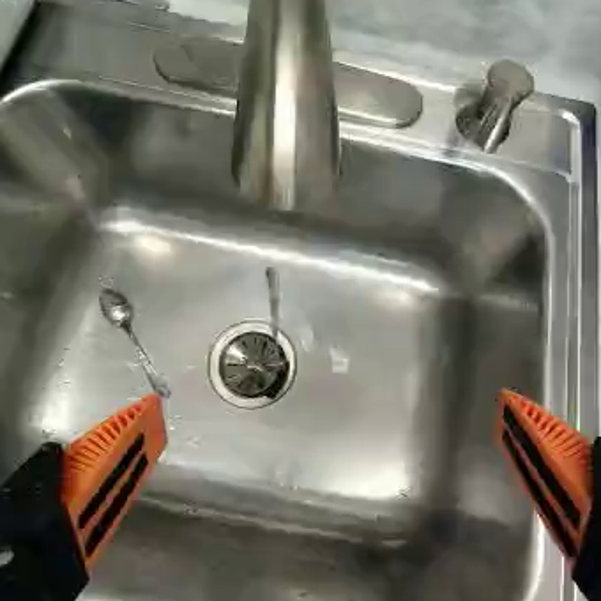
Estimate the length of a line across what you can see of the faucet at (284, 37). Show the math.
Physical span: about 3.7 cm
Opposite edges: (244, 37), (329, 37)
Apparent span = 329 - 244 = 85 px
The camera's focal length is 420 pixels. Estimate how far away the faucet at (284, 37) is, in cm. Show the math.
Distance from the camera = focal length * physical span / apparent span = 420 * 3.7 / 85 = 18.3 cm
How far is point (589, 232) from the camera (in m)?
0.393
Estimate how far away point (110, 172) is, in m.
0.511
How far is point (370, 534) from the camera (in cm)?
48.8
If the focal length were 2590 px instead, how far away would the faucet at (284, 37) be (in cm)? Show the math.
Distance from the camera = focal length * physical span / apparent span = 2590 * 3.7 / 85 = 112.7 cm
